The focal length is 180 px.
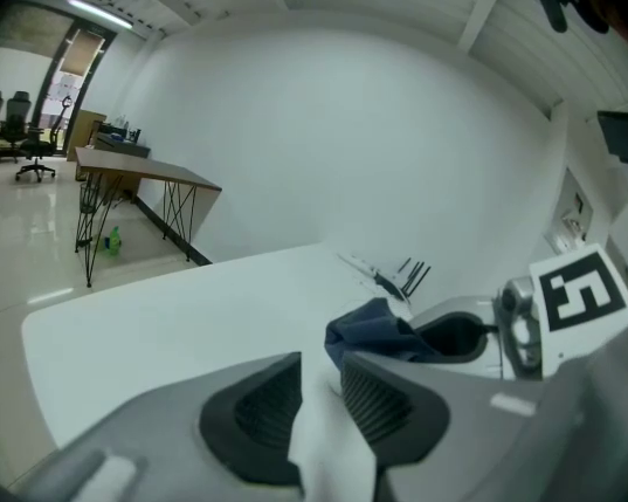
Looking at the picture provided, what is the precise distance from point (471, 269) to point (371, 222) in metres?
0.722

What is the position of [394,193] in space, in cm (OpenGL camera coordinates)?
(48.1, 35.0, -99.2)

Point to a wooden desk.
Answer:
(145, 166)

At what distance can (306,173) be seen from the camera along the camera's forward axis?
1.116 metres

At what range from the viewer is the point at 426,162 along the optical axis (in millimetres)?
910

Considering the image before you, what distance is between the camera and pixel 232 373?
0.232 ft

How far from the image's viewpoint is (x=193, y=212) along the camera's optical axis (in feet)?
4.572

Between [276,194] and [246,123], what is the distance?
66.5cm

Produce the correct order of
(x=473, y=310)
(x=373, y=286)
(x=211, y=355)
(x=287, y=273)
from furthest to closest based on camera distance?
(x=373, y=286) > (x=287, y=273) > (x=211, y=355) > (x=473, y=310)

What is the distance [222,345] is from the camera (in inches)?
7.68

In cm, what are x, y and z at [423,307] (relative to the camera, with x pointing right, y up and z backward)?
(72.6, -35.9, -101.3)

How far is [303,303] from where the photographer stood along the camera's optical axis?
0.387m

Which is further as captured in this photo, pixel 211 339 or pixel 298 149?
pixel 298 149

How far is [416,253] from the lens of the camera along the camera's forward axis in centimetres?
99.5

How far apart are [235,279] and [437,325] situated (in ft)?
1.139

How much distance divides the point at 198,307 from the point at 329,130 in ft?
4.013

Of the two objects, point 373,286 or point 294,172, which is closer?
point 373,286

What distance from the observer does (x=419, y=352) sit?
12.4 centimetres
